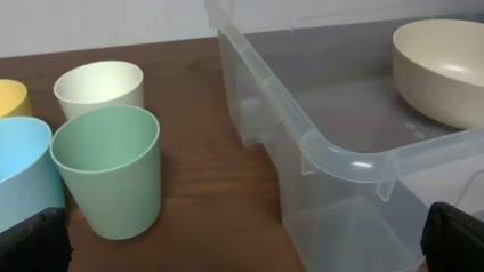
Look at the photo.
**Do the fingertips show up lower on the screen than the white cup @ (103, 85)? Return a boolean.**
true

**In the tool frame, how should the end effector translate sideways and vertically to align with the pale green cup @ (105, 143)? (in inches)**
4.3 in left; 4.0 in down

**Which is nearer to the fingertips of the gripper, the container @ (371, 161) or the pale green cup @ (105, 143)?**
the container

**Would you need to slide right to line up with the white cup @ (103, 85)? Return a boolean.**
false

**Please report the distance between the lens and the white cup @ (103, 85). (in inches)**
14.4 in

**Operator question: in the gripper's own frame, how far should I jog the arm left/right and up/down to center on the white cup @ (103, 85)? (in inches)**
5.2 in left; 3.2 in down

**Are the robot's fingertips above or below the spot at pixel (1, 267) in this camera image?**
above

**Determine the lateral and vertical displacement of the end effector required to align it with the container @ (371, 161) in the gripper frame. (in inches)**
2.3 in right; 1.0 in down

